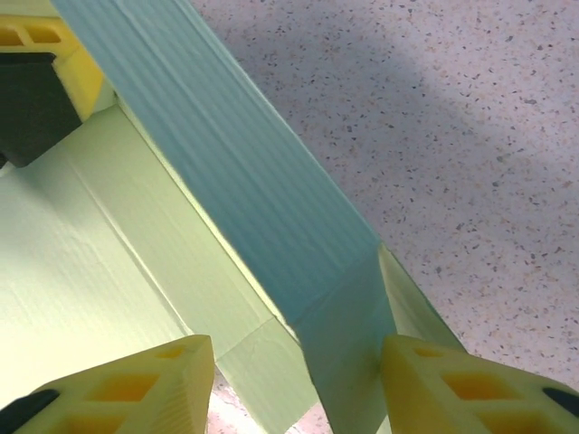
**Question:** Depth check: is the paper box seen at 99,263 in front of pixel 377,122 from the camera's point of view?
**Answer:** Yep

**Question:** Report the depth value at pixel 325,103. Report lengths in centimeters. Just the number.
**Answer:** 25

**Question:** Find out if pixel 134,178 is farther than 10 cm from the camera
**Answer:** Yep

**Question:** How far is pixel 434,411 from where the picture was taken (centimeters)? Just the number.
**Answer:** 6

**Question:** How far is pixel 500,138 from me, looking through this camera (centimeters)? Just the number.
**Answer:** 23

**Question:** what is distance of pixel 422,18 to the camera
Report lengths in centimeters. Just the number.
**Answer:** 25

